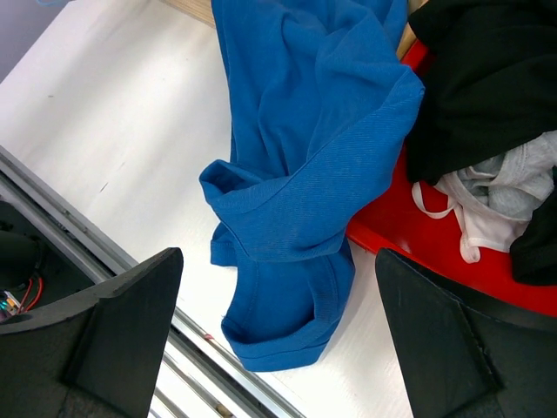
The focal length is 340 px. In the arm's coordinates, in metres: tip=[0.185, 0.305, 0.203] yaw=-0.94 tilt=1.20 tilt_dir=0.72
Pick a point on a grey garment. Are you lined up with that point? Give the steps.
Grey garment: at (511, 182)
Where the gripper would land, going straight down: (322, 288)
Error right in the image: about 0.146 m
Error up in the image: about 0.068 m
Image right, in the arm's axes = (cos(yaw), sin(yaw)) = (cos(-0.94), sin(-0.94)) = (0.590, -0.808)
Image up, in the arm's axes = (-sin(yaw), cos(yaw)) = (0.808, 0.590)
Move = error right * image right + error up * image up = 0.146 * (0.590, -0.808) + 0.068 * (0.808, 0.590) = (0.141, -0.078) m
New position = tip + move = (0.185, 0.305) + (0.141, -0.078) = (0.326, 0.227) m
Distance to move = sqrt(0.141^2 + (-0.078)^2) = 0.161 m
Lined up (within 0.02 m)? 0.161 >= 0.02, so no
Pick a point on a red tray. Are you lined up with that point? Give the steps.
Red tray: at (392, 222)
Where the gripper would land, going straight down: (322, 288)
Error right in the image: about 0.064 m
Error up in the image: about 0.062 m
Image right, in the arm's axes = (cos(yaw), sin(yaw)) = (cos(-0.94), sin(-0.94)) = (0.590, -0.808)
Image up, in the arm's axes = (-sin(yaw), cos(yaw)) = (0.808, 0.590)
Move = error right * image right + error up * image up = 0.064 * (0.590, -0.808) + 0.062 * (0.808, 0.590) = (0.088, -0.015) m
New position = tip + move = (0.185, 0.305) + (0.088, -0.015) = (0.273, 0.290) m
Distance to move = sqrt(0.088^2 + (-0.015)^2) = 0.089 m
Lined up (within 0.02 m)? 0.089 >= 0.02, so no
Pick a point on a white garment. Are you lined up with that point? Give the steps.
White garment: at (486, 228)
Where the gripper would land, going straight down: (322, 288)
Error right in the image: about 0.140 m
Error up in the image: about 0.048 m
Image right, in the arm's axes = (cos(yaw), sin(yaw)) = (cos(-0.94), sin(-0.94)) = (0.590, -0.808)
Image up, in the arm's axes = (-sin(yaw), cos(yaw)) = (0.808, 0.590)
Move = error right * image right + error up * image up = 0.140 * (0.590, -0.808) + 0.048 * (0.808, 0.590) = (0.121, -0.085) m
New position = tip + move = (0.185, 0.305) + (0.121, -0.085) = (0.306, 0.220) m
Distance to move = sqrt(0.121^2 + (-0.085)^2) = 0.148 m
Lined up (within 0.02 m)? 0.148 >= 0.02, so no
